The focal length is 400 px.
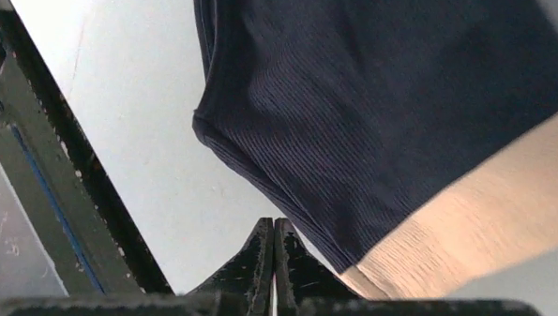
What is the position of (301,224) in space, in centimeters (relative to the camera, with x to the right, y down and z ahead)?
(1.1, 3.4, 20.4)

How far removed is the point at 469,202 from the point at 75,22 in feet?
0.965

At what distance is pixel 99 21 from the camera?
286 mm

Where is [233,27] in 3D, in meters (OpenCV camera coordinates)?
(-0.023, -0.067, 0.210)

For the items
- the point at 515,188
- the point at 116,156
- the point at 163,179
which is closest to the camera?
the point at 515,188

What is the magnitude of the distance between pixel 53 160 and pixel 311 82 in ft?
0.913

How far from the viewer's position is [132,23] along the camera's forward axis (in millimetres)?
267

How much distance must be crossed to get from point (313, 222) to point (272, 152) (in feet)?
0.132

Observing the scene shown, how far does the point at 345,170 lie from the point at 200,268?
145 millimetres

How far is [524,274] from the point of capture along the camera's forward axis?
0.546ft

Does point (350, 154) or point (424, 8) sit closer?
point (424, 8)

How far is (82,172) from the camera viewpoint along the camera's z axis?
340mm

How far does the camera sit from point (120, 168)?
1.014 feet

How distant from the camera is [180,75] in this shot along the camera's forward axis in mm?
253

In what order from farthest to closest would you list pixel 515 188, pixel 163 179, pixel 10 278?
1. pixel 10 278
2. pixel 163 179
3. pixel 515 188

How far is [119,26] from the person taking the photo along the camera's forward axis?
276mm

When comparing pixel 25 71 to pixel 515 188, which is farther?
pixel 25 71

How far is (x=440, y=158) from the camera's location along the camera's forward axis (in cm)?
15.9

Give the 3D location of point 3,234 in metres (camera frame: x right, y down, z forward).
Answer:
(-0.319, 0.089, 0.456)

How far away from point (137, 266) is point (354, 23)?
10.19 inches

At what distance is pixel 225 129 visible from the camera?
0.663 feet

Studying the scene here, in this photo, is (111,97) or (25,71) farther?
(25,71)

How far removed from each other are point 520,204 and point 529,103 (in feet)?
0.115
